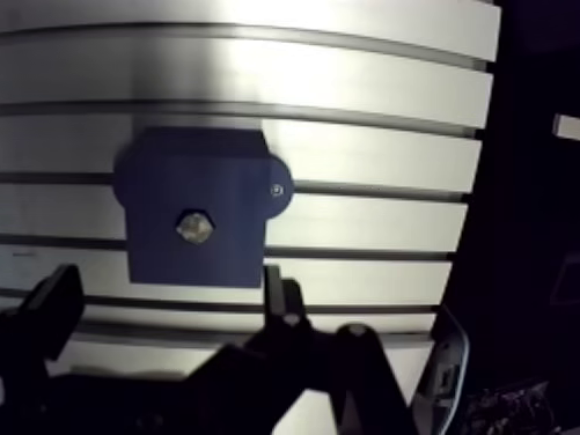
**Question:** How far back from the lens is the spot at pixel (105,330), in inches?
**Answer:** around 12.9 inches

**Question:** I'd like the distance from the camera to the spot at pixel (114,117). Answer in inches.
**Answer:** around 10.4 inches

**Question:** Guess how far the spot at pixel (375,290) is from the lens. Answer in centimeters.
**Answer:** around 34.3 centimeters

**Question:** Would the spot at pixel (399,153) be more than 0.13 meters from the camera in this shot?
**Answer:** yes

